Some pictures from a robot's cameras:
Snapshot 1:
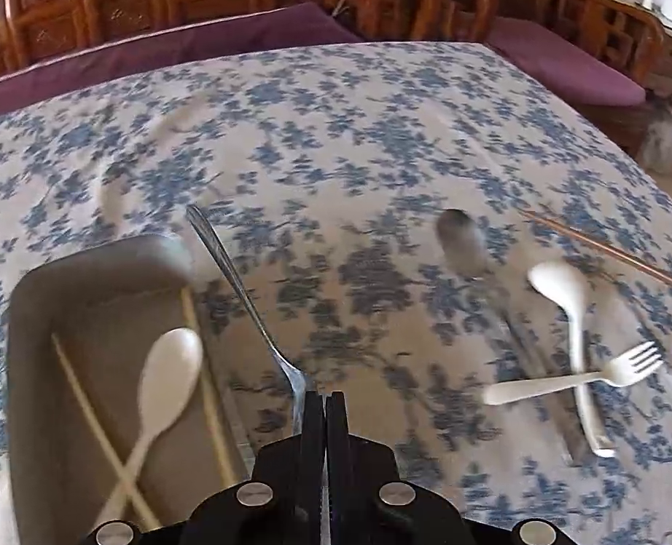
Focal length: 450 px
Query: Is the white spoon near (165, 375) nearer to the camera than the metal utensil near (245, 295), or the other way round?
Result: The white spoon.
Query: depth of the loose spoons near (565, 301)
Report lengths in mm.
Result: 298 millimetres.
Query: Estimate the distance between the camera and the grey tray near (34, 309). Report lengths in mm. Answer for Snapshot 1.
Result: 244 millimetres.
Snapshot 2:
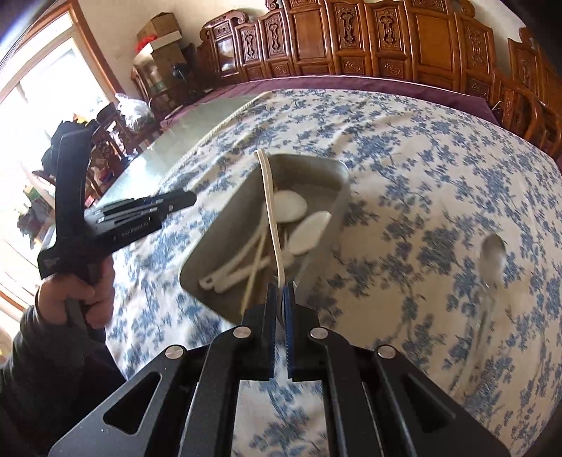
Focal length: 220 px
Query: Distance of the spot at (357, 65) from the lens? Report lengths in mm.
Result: 840 millimetres.
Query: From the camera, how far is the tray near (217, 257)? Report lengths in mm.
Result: 253 millimetres.
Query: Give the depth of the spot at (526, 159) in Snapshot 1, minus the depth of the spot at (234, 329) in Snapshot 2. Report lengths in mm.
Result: 373 millimetres.
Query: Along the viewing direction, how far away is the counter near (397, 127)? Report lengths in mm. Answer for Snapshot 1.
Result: 471 millimetres.
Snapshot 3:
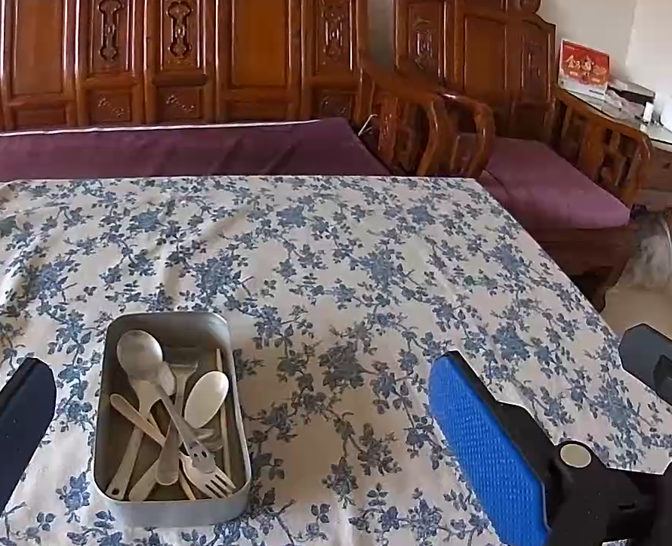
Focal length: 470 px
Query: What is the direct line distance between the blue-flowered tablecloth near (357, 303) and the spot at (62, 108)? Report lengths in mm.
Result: 1187 millimetres.
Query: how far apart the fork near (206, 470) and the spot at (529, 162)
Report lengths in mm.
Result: 1368 millimetres.
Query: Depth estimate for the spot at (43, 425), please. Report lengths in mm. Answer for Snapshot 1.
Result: 213 millimetres.
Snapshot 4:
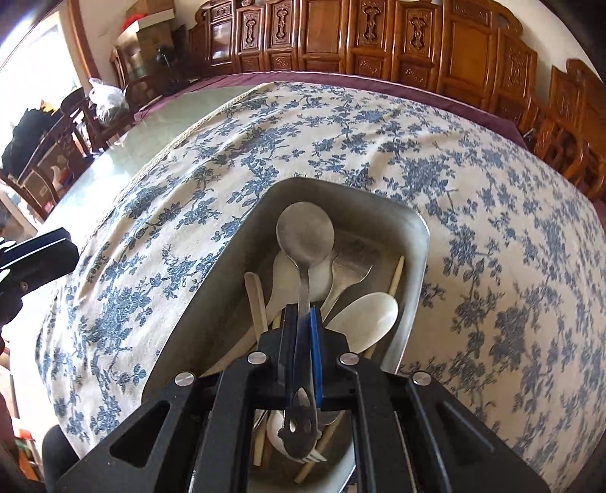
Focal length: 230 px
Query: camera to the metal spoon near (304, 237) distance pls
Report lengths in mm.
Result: 160 millimetres.
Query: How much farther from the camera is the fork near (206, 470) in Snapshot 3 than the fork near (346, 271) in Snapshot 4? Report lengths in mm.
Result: 165 millimetres.
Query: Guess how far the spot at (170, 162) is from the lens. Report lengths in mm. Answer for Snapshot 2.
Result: 507 millimetres.
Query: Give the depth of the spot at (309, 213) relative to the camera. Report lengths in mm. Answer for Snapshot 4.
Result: 165 millimetres.
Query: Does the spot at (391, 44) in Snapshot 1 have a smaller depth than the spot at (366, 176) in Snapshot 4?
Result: No.
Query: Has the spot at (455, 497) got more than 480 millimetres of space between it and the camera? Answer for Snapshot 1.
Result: No.
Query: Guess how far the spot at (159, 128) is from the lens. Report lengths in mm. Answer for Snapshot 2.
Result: 1381 millimetres.
